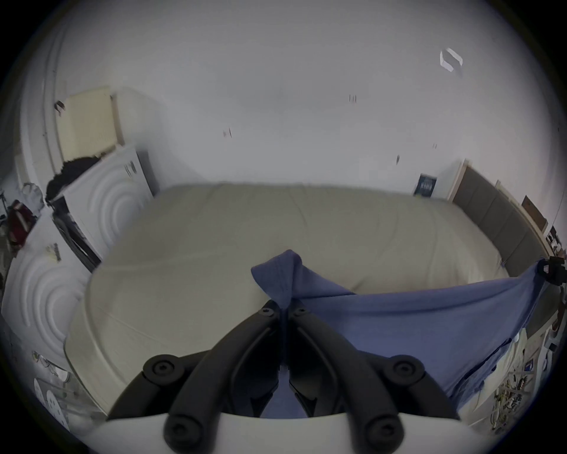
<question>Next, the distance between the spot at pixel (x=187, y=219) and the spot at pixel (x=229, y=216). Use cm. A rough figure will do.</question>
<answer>21 cm.</answer>
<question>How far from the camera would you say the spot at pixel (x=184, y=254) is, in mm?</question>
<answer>552 mm.</answer>
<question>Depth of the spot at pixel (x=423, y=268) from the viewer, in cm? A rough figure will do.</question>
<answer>49 cm.</answer>
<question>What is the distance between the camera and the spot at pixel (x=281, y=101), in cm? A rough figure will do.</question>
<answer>68 cm.</answer>
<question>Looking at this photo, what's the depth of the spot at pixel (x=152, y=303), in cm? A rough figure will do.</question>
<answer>39 cm.</answer>
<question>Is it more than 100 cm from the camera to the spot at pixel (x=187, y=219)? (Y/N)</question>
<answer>N.</answer>
